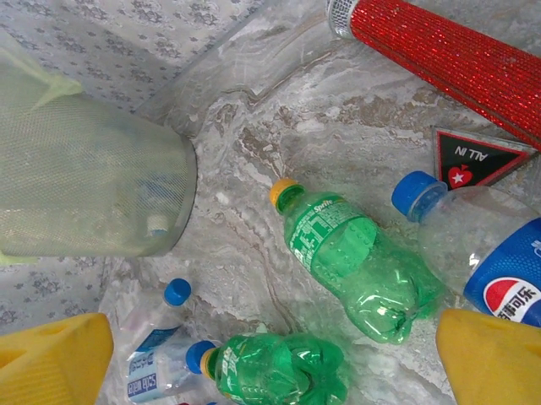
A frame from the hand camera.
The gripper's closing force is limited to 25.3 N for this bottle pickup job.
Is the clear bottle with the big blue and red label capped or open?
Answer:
Capped.
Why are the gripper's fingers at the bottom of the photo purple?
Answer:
They aren't purple; they're yellow.
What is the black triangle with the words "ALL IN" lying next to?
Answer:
It is next to the sparkly red cylinder and the Pepsi-style bottle with a blue cap.
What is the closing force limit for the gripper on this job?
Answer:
25.3 N
I'm wondering how far the triangular card @ (469, 155) is from the red cylinder @ (448, 59). Answer in cm.
Answer:
about 6 cm
Depth reading at the red cylinder @ (448, 59) (cm)?
Answer:
about 21 cm
